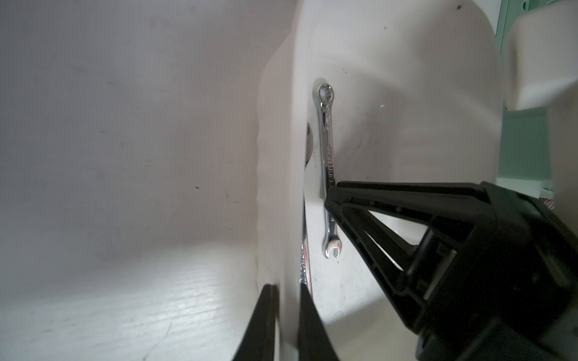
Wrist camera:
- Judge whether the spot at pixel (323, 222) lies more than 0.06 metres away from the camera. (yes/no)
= yes
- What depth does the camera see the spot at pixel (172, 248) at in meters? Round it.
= 0.11
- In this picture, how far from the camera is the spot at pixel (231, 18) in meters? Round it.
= 0.11
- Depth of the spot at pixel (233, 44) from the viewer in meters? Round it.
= 0.11
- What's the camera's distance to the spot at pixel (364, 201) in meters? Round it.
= 0.12
